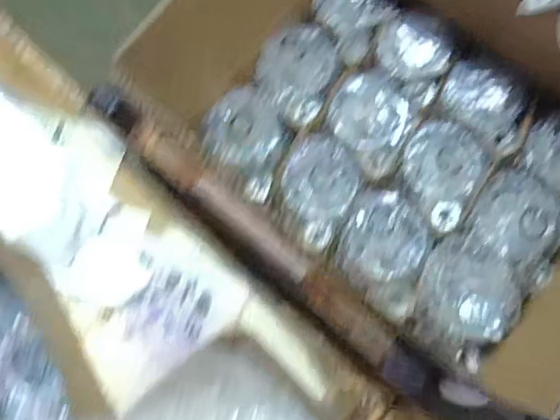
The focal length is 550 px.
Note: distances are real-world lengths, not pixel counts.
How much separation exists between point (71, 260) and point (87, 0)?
136.8cm

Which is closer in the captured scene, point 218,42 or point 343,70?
point 343,70

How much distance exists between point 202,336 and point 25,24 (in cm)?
141.1

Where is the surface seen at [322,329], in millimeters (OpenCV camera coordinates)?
(40, 108, 508)

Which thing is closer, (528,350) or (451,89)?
(528,350)

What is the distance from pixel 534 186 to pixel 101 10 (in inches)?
58.27

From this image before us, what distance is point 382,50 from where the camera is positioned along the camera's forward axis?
0.699 metres

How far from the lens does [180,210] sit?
0.552 m

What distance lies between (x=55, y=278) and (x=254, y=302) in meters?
0.186

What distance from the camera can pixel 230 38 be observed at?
3.879 ft

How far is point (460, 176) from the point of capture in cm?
65.3

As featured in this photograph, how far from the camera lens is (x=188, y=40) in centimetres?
117.8

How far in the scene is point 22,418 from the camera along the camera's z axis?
498 mm

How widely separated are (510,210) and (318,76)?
29.1cm

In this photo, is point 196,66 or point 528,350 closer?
point 528,350

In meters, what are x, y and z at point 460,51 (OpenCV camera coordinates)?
(0.230, -0.202, 0.680)

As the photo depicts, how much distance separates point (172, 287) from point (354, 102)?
0.324m

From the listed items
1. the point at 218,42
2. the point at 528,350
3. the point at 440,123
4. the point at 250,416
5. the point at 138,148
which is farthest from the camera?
the point at 218,42

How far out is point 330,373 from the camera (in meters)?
0.501

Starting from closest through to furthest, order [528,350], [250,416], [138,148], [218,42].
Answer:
[250,416] → [138,148] → [528,350] → [218,42]

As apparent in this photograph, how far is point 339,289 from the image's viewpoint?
0.438 metres

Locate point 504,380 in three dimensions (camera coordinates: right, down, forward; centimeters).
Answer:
(24.7, 18.7, 60.4)

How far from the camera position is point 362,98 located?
690 mm
